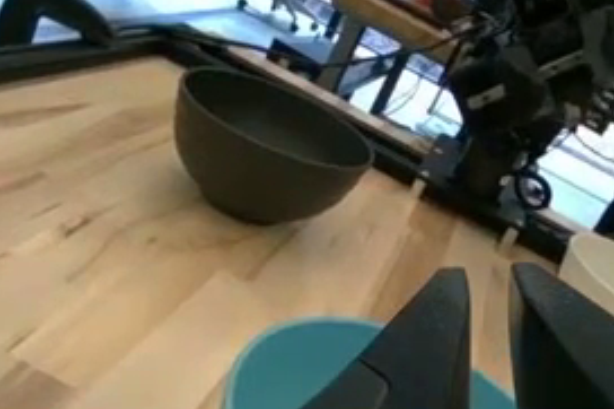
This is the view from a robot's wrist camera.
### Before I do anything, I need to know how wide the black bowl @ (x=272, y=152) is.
About 0.127 metres.

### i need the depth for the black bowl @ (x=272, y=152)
I'd estimate 0.476 metres.

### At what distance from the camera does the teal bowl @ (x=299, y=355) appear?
Depth: 0.299 metres.

